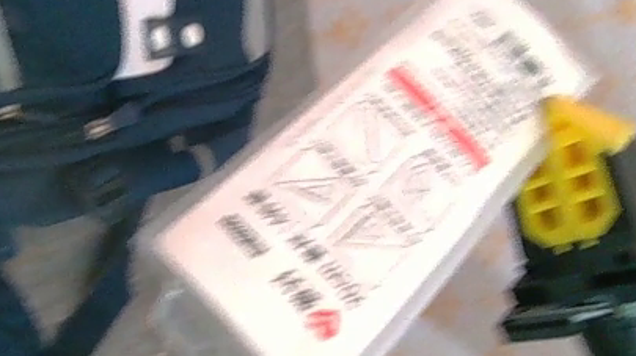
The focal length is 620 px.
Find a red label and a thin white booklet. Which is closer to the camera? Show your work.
Red label: at (404, 77), depth ≈ 25.3 cm
Thin white booklet: at (316, 248), depth ≈ 21.4 cm
Compare the depths: 21.4 < 25.3
Closer: thin white booklet
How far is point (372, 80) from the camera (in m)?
0.25
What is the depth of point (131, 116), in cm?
36.5
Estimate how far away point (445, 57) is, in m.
0.26
